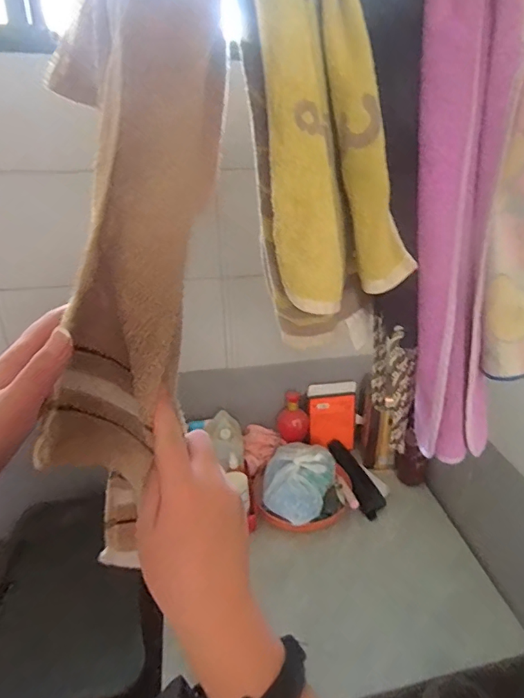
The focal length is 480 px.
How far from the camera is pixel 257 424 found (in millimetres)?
1624

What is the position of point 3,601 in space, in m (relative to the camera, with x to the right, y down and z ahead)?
(-0.631, 0.619, 1.271)

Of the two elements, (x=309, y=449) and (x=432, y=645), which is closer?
(x=432, y=645)

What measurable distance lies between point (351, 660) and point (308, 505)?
36.4cm

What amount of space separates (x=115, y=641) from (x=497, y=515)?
1.01 meters

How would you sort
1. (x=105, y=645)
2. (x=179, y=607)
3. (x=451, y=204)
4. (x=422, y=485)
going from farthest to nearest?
(x=422, y=485) > (x=105, y=645) > (x=451, y=204) > (x=179, y=607)

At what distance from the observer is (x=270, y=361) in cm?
152.6

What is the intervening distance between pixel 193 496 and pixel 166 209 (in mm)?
197

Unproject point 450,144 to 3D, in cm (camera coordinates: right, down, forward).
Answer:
(15.8, -17.2, 37.8)

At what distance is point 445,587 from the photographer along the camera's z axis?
46.63 inches

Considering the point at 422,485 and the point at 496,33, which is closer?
the point at 496,33

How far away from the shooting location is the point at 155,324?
336mm

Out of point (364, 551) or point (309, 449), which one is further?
point (309, 449)

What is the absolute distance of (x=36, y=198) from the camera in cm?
133.5

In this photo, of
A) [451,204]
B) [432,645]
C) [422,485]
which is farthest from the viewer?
[422,485]

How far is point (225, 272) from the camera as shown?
1385 mm

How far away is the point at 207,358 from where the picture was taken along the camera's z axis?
59.53 inches

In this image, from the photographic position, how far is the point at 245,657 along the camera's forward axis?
322 millimetres

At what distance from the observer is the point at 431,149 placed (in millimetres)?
385

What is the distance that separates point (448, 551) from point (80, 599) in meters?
0.97

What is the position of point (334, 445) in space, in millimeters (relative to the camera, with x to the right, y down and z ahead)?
(249, 321, 1600)

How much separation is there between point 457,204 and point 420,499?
1.24 meters

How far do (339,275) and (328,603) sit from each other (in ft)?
3.33
